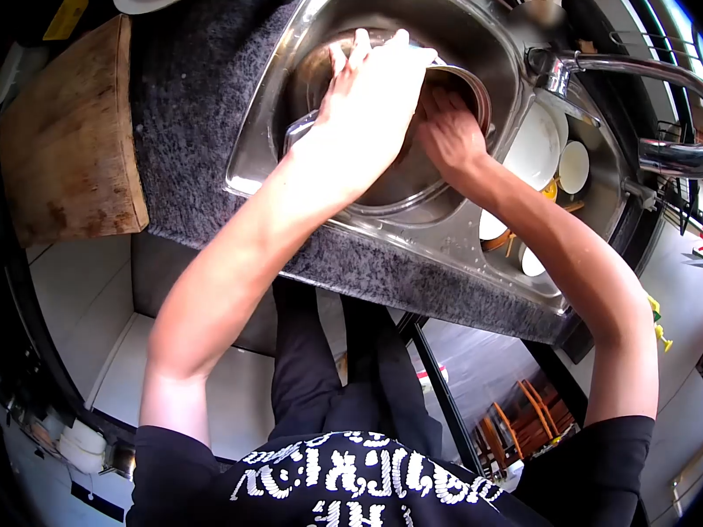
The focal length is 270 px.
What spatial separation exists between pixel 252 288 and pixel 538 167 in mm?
613

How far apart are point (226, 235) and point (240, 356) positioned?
1.402m

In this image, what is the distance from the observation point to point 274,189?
0.167 metres

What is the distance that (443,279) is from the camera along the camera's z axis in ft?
1.304

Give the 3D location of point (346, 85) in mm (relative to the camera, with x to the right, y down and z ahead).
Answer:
(-4, -125, 161)

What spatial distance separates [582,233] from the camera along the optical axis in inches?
7.11

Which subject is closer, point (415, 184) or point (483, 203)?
point (483, 203)

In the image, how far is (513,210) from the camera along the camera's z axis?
0.227 meters

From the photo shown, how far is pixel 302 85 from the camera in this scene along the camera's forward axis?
26.2cm

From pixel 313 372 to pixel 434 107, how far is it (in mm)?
547

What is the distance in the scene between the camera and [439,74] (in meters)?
0.279

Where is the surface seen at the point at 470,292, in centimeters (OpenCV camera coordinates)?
(20.0, 4.9, 42.3)

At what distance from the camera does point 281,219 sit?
16.6cm

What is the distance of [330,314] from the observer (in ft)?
4.523

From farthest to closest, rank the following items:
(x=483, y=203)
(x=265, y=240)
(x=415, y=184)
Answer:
(x=415, y=184) > (x=483, y=203) > (x=265, y=240)

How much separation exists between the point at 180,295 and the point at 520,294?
1.841 ft

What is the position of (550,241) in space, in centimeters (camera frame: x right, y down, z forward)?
(18.2, -2.0, 20.0)

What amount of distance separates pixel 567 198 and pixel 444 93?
48.9cm

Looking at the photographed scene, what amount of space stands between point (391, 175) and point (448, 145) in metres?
0.134

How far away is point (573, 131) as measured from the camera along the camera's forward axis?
0.388 meters

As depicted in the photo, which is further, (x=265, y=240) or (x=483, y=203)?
(x=483, y=203)

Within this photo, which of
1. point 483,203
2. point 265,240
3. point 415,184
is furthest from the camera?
point 415,184
